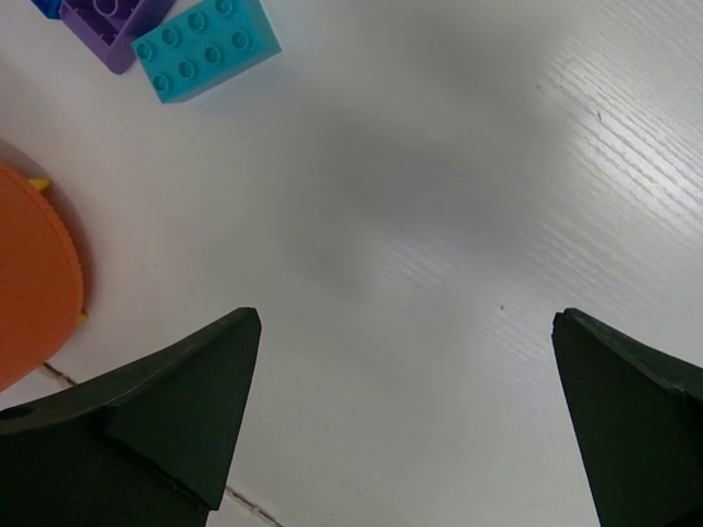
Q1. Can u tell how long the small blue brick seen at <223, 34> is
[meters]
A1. I'd put the small blue brick seen at <223, 34> at 0.065 m.

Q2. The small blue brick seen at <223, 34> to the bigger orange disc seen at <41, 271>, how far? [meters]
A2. Roughly 0.159 m.

